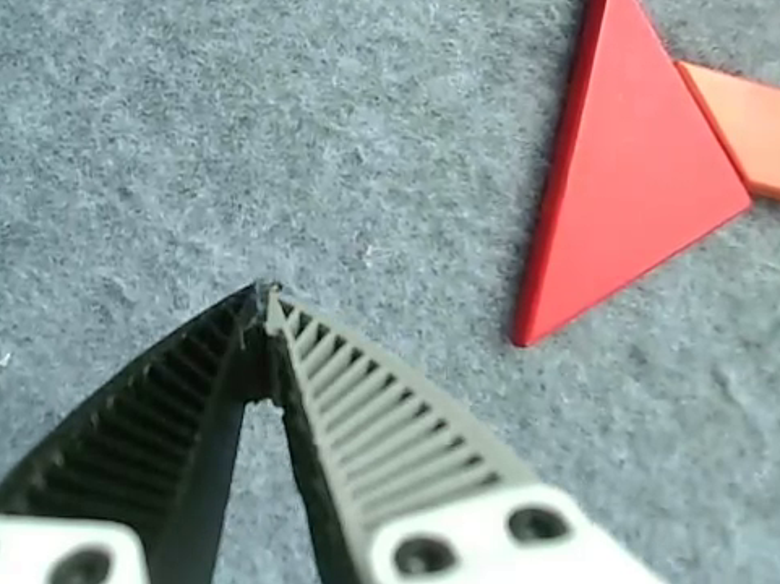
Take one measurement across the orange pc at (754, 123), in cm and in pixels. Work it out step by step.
True size ≈ 2.4 cm
Opposite edges: (741, 175), (765, 84)
Apparent size = √((765 − 741)² + (175 − 84)²) = 94 px
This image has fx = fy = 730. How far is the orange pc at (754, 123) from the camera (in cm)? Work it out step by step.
Depth = focal length × true size ÷ apparent size = 730 × 2.4 ÷ 94 = 18.6 cm
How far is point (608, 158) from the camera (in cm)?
17.2
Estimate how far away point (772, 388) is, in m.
0.179
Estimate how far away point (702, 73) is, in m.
0.177
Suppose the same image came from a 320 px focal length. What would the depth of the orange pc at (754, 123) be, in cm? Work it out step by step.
Depth = focal length × true size ÷ apparent size = 320 × 2.4 ÷ 94 = 8.2 cm
